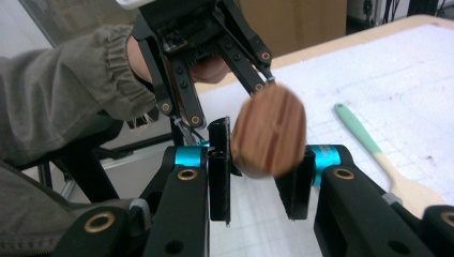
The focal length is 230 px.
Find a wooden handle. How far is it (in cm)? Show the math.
Location: (269, 134)
Edges: (268, 88), (268, 175)
Span in the image = 175 - 88 = 87 px
Physical span ~ 3.1 cm
Depth = focal length * physical span / span in the image = 230 * 3.1 / 87 = 8.2 cm
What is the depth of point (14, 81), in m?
0.265
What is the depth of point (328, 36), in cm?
176.5
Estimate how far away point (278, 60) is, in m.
0.549
